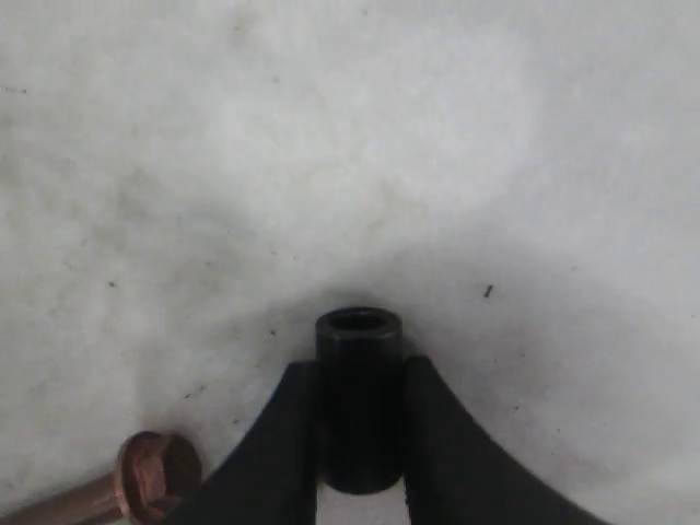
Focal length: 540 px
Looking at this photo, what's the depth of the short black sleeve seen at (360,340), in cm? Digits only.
9.7
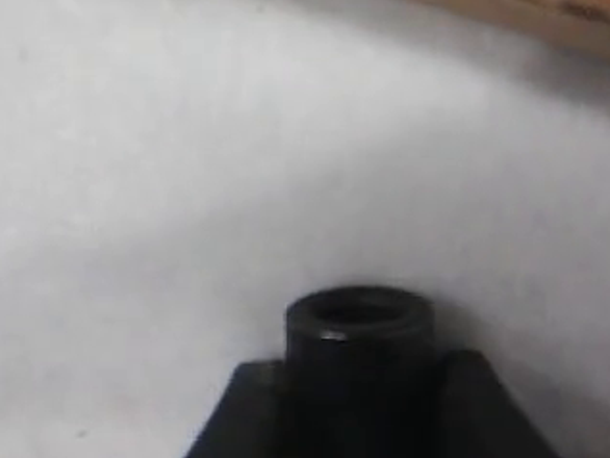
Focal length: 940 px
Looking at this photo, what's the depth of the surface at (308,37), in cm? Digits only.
10.2
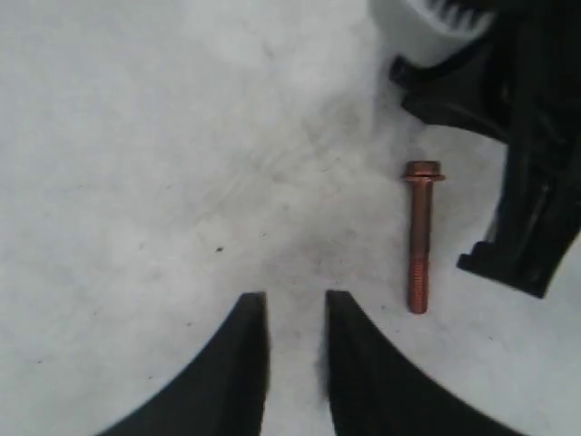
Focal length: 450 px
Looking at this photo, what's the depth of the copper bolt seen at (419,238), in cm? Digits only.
23.6
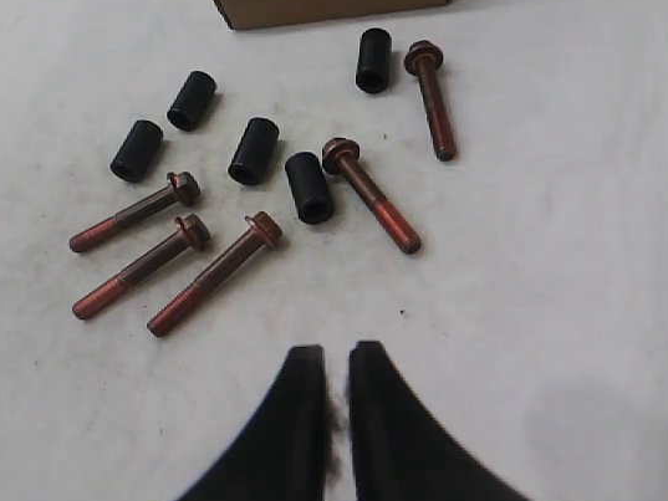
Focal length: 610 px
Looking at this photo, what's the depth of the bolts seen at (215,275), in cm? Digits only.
25.9
